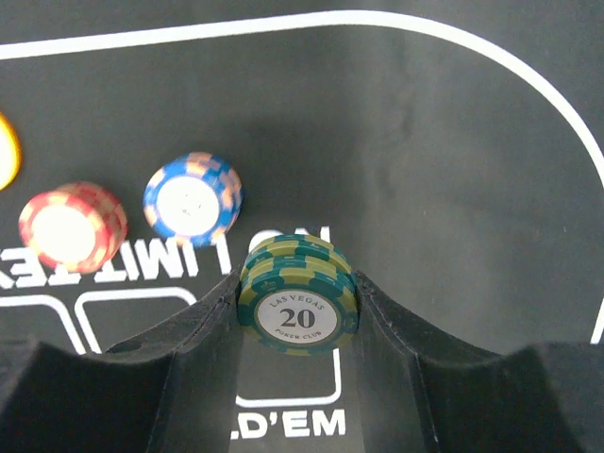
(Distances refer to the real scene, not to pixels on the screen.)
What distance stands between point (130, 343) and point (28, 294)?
17.9 cm

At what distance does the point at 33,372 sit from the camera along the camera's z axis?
35 millimetres

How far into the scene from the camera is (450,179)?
176 mm

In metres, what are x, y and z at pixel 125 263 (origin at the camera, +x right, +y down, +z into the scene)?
(-0.096, 0.018, 0.199)

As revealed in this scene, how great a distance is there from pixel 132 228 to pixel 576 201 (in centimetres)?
22.3

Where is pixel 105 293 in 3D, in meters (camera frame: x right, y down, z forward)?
(-0.112, 0.036, 0.208)

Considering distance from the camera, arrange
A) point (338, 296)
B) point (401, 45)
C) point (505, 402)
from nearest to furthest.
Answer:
point (505, 402) → point (338, 296) → point (401, 45)

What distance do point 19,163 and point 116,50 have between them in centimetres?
7.5

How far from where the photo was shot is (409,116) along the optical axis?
16.4 cm

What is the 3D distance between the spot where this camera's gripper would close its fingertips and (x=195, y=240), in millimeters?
56

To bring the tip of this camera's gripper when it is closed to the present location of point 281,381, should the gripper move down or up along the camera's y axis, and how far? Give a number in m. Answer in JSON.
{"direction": "down", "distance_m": 0.077}

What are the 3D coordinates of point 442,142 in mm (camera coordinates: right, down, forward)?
(64, -40, 169)

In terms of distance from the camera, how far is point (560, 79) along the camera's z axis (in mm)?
156

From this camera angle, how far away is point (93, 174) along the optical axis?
178mm

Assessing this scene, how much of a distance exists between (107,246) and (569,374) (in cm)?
18.3

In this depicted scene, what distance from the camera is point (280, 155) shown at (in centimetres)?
17.3

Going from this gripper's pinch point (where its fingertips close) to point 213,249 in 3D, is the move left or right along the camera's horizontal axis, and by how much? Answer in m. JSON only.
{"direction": "left", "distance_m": 0.045}

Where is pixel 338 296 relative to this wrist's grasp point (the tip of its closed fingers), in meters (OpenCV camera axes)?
(0.013, 0.002, -0.030)

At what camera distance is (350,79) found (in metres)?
0.158

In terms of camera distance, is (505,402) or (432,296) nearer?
(505,402)

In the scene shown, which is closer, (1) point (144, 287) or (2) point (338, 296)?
(2) point (338, 296)

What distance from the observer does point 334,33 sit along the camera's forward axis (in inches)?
5.92

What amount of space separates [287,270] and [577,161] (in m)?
0.150

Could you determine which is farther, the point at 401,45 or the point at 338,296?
the point at 401,45

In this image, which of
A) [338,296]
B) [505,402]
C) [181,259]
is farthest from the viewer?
[181,259]

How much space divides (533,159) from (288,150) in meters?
0.115

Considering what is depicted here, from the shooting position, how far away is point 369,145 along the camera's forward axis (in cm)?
17.0
